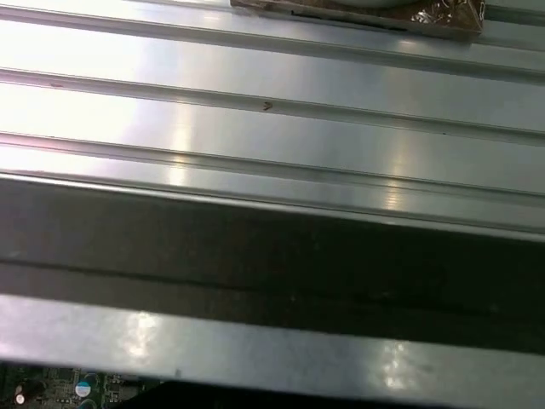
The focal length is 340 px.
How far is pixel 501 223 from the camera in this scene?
21.1cm

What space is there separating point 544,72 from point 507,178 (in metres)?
0.073

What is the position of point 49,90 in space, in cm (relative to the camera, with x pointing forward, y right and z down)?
(21.0, -13.8, -7.4)

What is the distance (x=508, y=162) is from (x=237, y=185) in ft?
0.567

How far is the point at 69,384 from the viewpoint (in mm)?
178

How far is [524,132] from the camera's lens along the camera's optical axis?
0.212 metres

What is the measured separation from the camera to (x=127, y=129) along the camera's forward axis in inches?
8.23

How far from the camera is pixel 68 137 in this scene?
0.208m

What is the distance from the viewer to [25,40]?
0.690 feet

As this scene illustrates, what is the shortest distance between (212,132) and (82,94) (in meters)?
0.086

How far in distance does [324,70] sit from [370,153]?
6.0 cm

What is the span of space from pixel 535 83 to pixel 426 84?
71 millimetres

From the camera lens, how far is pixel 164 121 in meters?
0.210

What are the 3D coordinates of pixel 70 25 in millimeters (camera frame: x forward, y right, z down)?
(212, -127, -116)

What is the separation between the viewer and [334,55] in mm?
215

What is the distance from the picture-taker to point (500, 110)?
213mm

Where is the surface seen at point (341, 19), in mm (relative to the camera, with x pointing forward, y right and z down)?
(212, 45, -119)

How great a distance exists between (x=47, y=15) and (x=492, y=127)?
0.952 feet
